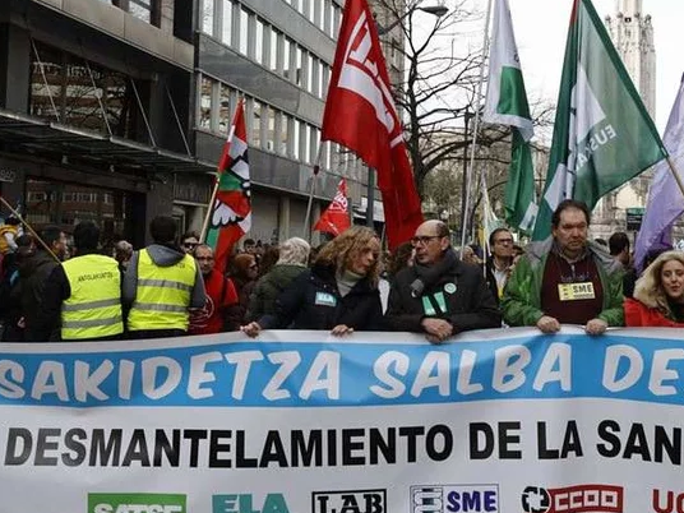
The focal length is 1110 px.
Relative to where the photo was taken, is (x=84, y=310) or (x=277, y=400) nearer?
(x=277, y=400)

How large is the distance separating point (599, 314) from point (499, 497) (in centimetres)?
121

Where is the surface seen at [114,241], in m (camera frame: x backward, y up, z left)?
(-27.16, 0.37, 5.43)

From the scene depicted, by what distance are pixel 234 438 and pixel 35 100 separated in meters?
21.2

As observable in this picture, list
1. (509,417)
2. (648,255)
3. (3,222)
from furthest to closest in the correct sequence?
(3,222), (648,255), (509,417)

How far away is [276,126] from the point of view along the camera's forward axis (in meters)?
40.2

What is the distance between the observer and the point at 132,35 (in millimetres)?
28225

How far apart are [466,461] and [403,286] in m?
1.19

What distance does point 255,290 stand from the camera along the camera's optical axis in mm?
8411

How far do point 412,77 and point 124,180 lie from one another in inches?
341

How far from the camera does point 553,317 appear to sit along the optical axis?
6.23 meters

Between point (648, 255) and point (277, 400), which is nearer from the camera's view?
point (277, 400)

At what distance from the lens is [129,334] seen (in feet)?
25.5

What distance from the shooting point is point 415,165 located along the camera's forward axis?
32.3 m

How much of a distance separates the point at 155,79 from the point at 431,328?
86.0 feet

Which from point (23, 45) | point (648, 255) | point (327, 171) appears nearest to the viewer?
point (648, 255)

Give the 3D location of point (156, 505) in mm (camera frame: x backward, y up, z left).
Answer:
(-5905, -1284, 952)

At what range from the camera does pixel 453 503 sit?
5.86m

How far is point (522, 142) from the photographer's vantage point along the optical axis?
1106 centimetres

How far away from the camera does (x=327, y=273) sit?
6.68 meters

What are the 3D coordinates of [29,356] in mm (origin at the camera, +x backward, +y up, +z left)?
(-6160, -533, 1669)

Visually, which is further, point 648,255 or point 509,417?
point 648,255

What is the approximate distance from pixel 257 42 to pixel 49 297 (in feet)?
102
